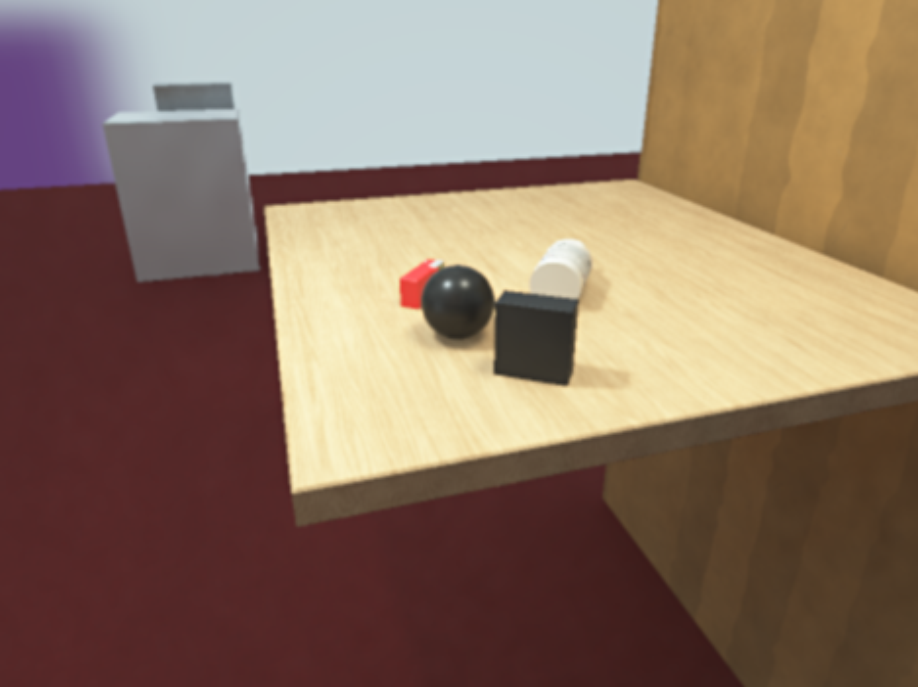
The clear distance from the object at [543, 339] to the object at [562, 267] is 0.118 m.
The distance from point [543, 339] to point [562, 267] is 0.145 m.
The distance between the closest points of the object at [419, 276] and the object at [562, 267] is 0.097 m.
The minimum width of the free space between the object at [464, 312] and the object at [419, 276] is 0.037 m.
